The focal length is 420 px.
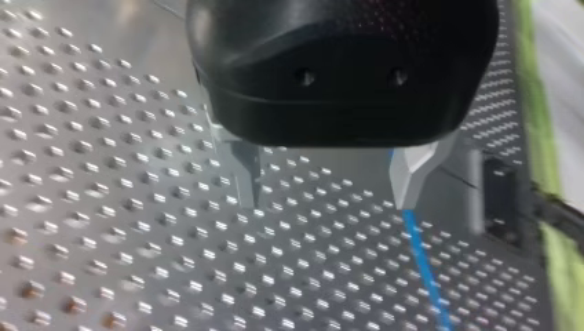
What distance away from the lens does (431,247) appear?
13.16 inches

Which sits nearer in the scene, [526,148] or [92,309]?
[92,309]

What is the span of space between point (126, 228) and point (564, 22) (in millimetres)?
874

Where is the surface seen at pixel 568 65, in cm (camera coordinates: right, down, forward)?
(44.5, -18.5, 68.6)

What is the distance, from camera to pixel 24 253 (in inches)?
7.87

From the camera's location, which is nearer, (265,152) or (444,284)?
(265,152)

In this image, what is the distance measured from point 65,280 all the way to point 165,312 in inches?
1.99

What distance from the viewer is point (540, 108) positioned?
21.52 inches

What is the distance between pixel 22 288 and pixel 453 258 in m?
0.29

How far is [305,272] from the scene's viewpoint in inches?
10.57

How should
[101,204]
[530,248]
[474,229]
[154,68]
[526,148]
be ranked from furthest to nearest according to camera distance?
[526,148] → [530,248] → [474,229] → [154,68] → [101,204]

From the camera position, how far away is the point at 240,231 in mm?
260

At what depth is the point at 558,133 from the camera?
0.54 m

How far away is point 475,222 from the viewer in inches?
14.73

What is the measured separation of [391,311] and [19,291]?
0.22 m

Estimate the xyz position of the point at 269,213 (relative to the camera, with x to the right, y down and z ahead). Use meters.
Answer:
(-0.018, 0.023, 0.276)

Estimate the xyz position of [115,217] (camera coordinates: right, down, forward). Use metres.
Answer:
(-0.099, 0.021, 0.228)

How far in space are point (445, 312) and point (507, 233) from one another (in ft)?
0.40

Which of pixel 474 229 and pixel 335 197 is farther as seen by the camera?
pixel 474 229

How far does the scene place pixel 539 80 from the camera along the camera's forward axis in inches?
23.05

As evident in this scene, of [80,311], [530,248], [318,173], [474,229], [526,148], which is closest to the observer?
[80,311]

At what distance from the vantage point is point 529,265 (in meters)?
0.39

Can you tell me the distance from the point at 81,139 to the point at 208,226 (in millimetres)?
87
